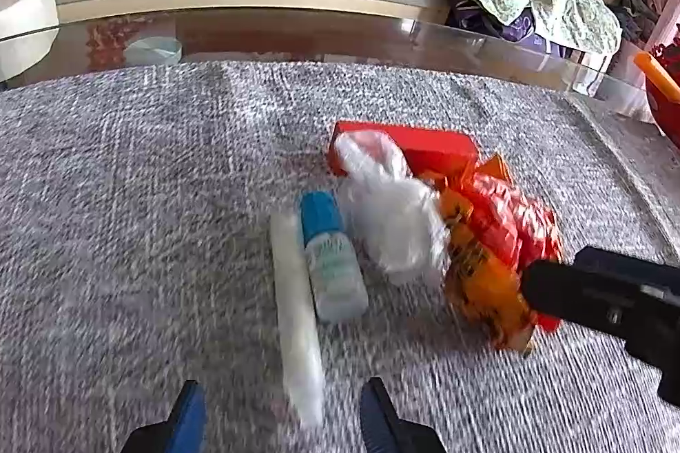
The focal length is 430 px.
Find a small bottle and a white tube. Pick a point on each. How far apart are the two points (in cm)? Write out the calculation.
Small bottle: pixel (333, 268), depth: about 15.6 cm
White tube: pixel (299, 323), depth: about 14.9 cm
Difference across the image: about 2.4 cm
Depth difference = 15.6 - 14.9 = 0.7 cm
Straight-line distance = sqrt(difference across the image^2 + depth difference^2) = sqrt(2.4^2 + 0.7^2) = 2.5 cm
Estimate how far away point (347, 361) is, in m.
0.155
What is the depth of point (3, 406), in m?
0.125
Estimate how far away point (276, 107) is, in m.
0.232
